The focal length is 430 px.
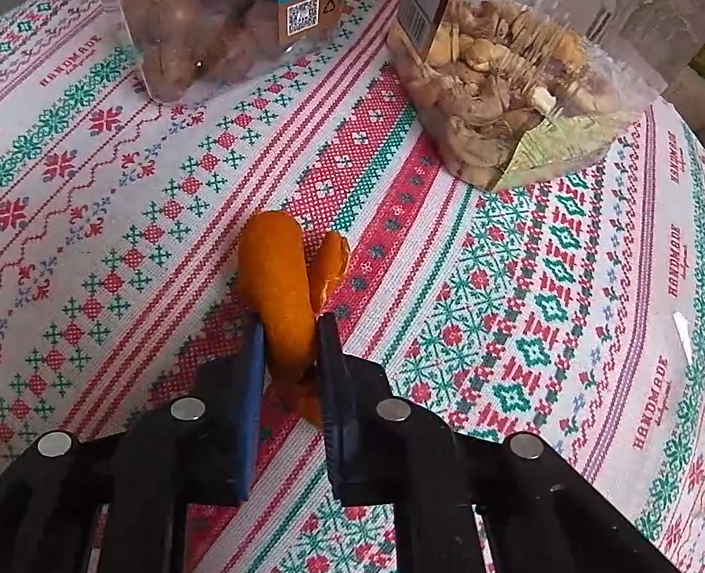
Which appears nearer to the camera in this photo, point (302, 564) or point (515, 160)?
point (302, 564)

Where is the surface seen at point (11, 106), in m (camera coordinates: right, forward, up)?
(-0.166, 0.149, 0.083)

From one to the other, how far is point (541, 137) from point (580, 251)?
2.27 inches

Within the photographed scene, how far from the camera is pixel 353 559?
12.4 centimetres

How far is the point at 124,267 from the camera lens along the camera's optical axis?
0.137 m

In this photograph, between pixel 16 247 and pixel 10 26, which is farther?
pixel 10 26

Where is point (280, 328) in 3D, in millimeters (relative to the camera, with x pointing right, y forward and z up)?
(-19, 112, -11)

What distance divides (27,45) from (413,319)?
0.816 ft

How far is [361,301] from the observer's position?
0.495 ft

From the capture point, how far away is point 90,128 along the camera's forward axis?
0.153 m

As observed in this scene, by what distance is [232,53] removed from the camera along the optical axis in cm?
14.8

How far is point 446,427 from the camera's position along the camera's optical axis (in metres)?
0.080

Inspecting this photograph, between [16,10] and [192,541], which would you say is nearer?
[192,541]

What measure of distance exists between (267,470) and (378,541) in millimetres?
45

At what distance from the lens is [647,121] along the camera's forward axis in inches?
8.18

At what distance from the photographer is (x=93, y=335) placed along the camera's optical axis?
0.128 meters

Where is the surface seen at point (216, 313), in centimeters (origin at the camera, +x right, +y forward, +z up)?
(-4.5, 13.9, -1.0)

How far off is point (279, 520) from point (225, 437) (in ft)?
0.219

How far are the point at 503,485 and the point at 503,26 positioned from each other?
0.451 ft

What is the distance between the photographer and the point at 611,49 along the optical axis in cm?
10.8

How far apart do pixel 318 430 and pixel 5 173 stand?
0.166 m
